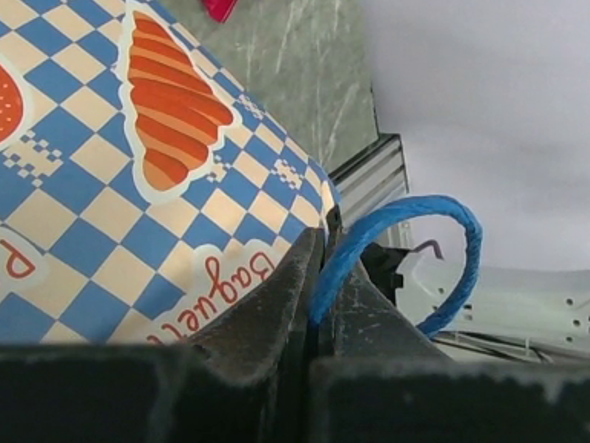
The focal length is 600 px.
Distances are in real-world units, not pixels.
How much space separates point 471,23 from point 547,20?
95 mm

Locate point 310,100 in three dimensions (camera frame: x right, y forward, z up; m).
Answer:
(0.018, 0.677, 0.138)

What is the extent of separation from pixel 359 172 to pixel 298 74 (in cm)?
17.5

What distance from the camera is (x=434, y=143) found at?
2.738 ft

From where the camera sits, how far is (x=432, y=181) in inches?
34.05

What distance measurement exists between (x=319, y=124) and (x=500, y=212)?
308 millimetres

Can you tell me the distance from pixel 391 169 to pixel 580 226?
0.266 meters

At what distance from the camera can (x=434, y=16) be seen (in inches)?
29.18

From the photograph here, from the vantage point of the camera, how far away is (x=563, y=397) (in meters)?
0.034

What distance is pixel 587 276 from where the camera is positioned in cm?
48.6

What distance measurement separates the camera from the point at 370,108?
31.05 inches

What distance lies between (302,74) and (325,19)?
0.081 metres

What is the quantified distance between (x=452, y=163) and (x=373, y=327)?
77.8 cm

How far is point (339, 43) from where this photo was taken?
71.3cm

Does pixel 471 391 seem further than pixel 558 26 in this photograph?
No

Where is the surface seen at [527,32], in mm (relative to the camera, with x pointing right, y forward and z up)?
(281, 684, 227)

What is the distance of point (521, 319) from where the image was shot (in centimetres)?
50.0

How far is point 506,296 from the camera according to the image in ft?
1.651

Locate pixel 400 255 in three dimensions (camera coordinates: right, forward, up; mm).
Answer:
(101, 570, -32)
